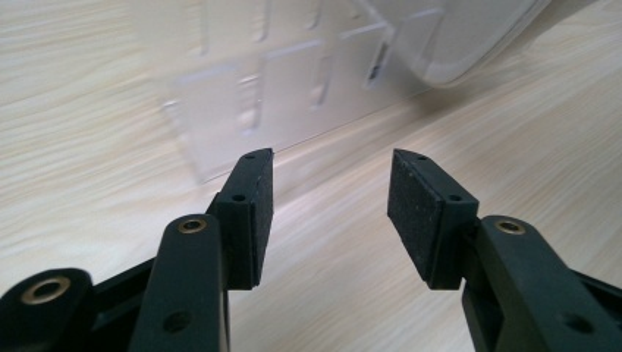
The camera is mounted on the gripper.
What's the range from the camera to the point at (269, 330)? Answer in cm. It's 13.6 centimeters away.
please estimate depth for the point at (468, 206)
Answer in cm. 7.7 centimeters from the camera.
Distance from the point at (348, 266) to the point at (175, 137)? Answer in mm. Approximately 122 millimeters.
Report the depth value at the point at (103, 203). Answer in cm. Looks like 15.8 centimeters.
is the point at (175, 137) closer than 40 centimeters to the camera Yes
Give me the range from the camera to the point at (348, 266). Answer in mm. It's about 156 millimeters away.
